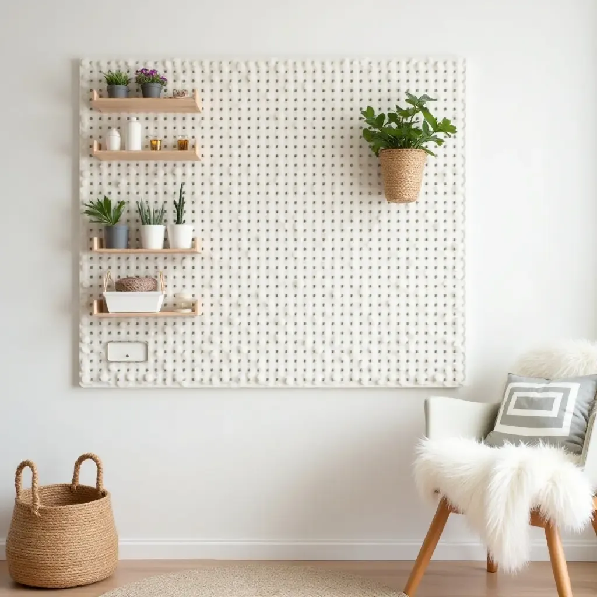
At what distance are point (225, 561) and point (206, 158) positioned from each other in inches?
60.1

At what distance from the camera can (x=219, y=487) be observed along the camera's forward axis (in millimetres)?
2594

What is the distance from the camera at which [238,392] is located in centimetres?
260

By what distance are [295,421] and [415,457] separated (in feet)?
1.56

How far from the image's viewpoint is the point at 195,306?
2.54 meters

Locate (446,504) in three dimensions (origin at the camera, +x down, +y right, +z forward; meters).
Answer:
(0.63, 0.45, 2.07)

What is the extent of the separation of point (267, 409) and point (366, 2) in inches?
63.2

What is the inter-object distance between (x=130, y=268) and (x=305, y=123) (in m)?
0.87

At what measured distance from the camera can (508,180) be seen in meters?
2.60

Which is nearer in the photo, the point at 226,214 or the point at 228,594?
the point at 228,594

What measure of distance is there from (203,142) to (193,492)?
4.40 feet

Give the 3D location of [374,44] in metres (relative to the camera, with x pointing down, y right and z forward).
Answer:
(-0.97, 0.29, 2.59)

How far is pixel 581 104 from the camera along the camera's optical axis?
2.59 meters

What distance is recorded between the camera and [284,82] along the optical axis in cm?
258

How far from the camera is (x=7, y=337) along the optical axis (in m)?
2.60

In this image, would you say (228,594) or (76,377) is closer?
(228,594)

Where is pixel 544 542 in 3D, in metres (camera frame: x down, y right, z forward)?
(0.92, 0.93, 2.55)

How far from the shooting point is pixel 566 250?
2605mm

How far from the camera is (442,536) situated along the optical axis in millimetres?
2574

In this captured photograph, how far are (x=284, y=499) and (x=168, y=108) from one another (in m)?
1.55
